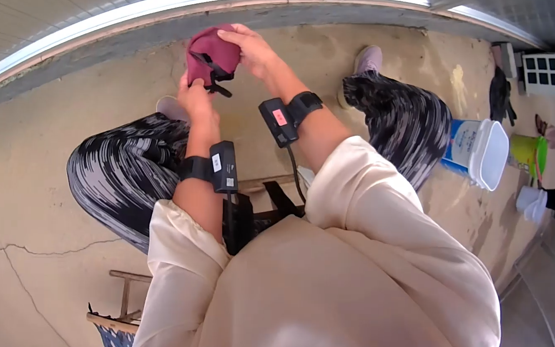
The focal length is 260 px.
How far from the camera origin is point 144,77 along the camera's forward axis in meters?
0.632

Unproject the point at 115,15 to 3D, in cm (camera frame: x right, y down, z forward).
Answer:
(-32.3, -32.6, 37.6)

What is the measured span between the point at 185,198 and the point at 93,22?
43.4 cm

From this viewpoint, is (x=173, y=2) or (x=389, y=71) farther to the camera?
(x=389, y=71)

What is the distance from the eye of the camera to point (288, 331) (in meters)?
0.173

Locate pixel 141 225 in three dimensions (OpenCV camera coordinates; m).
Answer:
(-0.199, 0.081, 0.338)

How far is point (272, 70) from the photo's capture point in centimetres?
38.8

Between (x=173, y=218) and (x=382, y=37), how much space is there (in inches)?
34.80

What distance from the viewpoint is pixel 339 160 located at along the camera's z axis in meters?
0.328

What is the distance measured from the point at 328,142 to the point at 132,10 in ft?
1.525

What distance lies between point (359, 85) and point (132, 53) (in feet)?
2.166

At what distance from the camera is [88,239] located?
694mm

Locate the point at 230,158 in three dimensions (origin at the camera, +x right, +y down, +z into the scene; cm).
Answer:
(-6.4, -2.0, 34.7)

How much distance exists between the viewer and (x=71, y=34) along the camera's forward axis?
1.154ft

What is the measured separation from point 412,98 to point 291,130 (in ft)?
0.824

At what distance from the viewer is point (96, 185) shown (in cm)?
27.1

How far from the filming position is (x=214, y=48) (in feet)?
1.369

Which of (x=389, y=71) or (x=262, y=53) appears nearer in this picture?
(x=262, y=53)

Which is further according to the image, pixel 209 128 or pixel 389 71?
pixel 389 71

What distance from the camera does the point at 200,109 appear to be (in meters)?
0.387

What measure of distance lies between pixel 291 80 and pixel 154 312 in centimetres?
36.7
